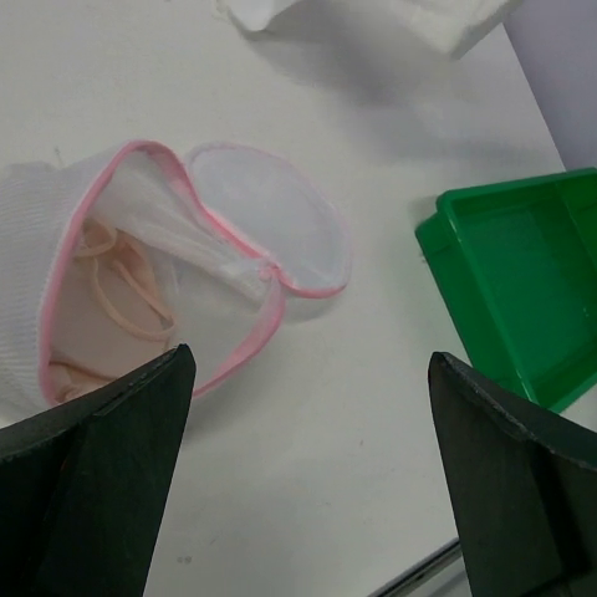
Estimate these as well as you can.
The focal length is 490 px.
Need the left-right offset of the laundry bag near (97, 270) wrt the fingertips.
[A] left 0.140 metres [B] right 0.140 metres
A
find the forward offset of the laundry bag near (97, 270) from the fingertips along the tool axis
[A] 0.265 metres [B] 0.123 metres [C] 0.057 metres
B
